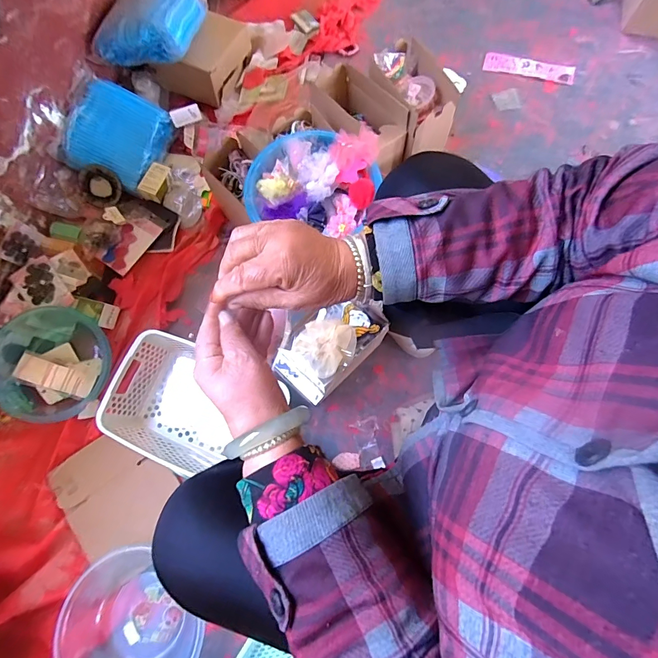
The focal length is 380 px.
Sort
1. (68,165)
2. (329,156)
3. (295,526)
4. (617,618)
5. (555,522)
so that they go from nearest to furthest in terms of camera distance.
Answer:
1. (617,618)
2. (555,522)
3. (295,526)
4. (329,156)
5. (68,165)

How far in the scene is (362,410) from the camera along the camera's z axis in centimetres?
78.4

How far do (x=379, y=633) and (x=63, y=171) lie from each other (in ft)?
3.547

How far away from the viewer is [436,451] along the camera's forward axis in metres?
0.333

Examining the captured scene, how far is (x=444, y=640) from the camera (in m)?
0.226

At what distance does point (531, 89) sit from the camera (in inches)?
39.32

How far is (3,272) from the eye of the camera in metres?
0.808

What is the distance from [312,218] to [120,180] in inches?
21.28

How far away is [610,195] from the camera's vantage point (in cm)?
26.7

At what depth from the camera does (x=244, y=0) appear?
1.156 m

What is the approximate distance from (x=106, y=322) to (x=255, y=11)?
42.51 inches

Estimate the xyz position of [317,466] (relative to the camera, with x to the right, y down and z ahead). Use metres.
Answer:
(-0.009, 0.108, 0.295)

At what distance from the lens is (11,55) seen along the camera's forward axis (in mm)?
736

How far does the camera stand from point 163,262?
0.873 metres

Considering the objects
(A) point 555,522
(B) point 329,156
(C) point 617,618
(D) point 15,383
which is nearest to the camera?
(C) point 617,618

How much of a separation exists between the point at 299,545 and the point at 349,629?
0.200 feet

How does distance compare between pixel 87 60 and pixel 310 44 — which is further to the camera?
pixel 310 44

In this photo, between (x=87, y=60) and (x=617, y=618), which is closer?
(x=617, y=618)

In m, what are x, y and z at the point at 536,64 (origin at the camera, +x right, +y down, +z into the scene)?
(0.565, -0.721, 1.024)

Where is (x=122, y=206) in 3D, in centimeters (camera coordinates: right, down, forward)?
(-49.4, -29.5, 89.9)

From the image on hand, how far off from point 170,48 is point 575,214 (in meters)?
0.952

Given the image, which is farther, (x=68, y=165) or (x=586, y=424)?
(x=68, y=165)

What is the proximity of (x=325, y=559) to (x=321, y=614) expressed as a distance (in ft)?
0.109
